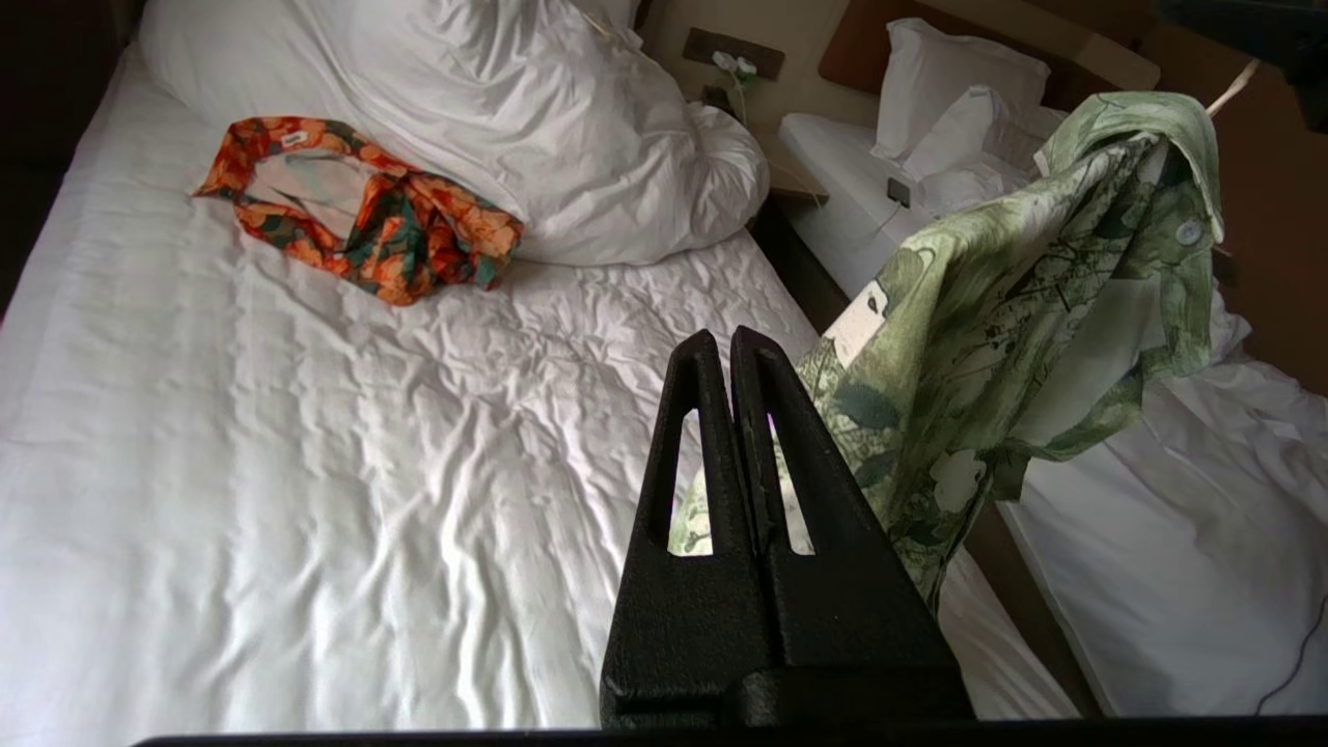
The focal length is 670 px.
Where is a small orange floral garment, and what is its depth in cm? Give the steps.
Location: (431, 240)
Edge pixels: (223, 141), (495, 282)
Apparent size = √((495 - 223)² + (282 - 141)²) = 306 px
Physical size ≈ 44.4 cm
Distance from the camera = focal length × physical size / apparent size = 670 × 44.4 / 306 = 97.2 cm
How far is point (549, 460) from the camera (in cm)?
84.3
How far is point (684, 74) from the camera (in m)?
2.066
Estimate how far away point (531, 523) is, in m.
0.766
